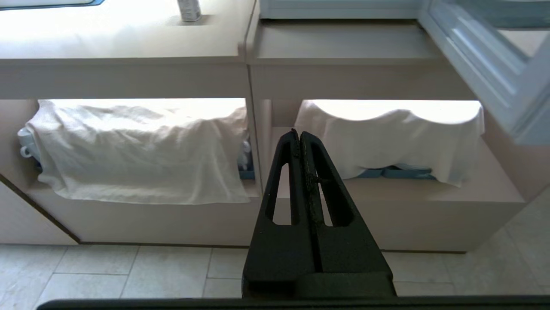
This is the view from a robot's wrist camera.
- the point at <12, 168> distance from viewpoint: 90.0 cm
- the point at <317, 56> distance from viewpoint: 53.1 cm
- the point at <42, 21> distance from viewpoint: 68.4 cm
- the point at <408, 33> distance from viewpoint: 58.5 cm
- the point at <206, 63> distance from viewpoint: 55.0 cm
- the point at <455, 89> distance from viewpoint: 56.9 cm
